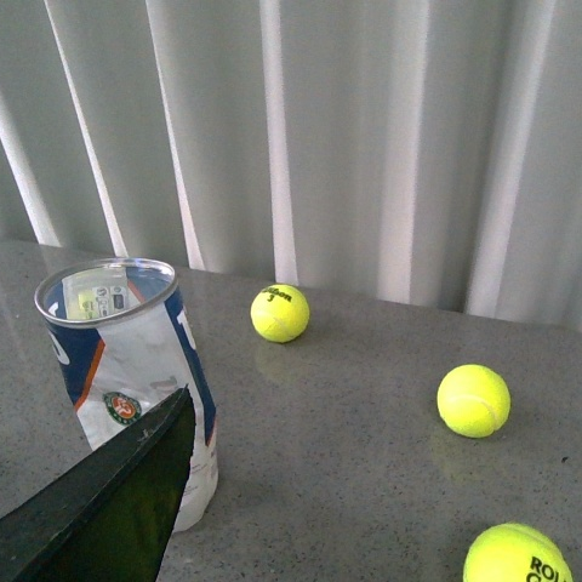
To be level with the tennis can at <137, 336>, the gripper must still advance 6 inches.
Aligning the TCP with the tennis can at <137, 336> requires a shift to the left.
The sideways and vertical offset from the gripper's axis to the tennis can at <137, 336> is 5 inches to the left and 3 inches down.
